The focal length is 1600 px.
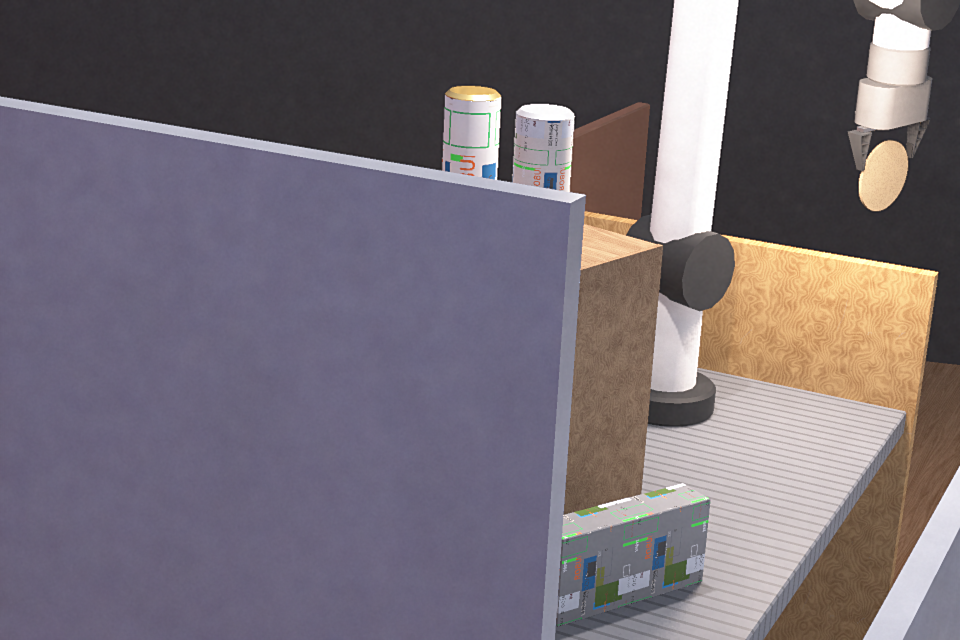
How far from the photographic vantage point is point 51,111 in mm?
969

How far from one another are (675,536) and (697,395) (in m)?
0.420

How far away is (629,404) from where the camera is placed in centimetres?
156.1

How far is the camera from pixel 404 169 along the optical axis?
872 mm

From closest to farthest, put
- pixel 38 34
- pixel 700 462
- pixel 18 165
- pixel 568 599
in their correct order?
pixel 18 165 < pixel 568 599 < pixel 700 462 < pixel 38 34

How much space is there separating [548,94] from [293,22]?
72.2 cm

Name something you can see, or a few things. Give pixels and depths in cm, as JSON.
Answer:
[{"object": "coaster", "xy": [883, 175], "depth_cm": 208.8}]

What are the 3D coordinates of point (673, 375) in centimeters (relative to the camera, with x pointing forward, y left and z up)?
(186.4, -22.5, -6.5)

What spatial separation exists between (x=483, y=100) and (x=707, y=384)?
1.822 ft

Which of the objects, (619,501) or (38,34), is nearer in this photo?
(619,501)

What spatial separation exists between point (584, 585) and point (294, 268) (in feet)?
1.983

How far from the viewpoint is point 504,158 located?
4329 mm

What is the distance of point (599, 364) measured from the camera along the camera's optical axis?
1506 millimetres

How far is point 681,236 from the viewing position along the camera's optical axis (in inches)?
71.24

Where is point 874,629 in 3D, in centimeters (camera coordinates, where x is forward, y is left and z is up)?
(93.0, -22.9, -18.0)

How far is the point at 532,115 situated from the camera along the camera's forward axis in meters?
1.436

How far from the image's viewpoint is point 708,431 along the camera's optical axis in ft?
6.081

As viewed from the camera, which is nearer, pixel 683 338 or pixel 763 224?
pixel 683 338
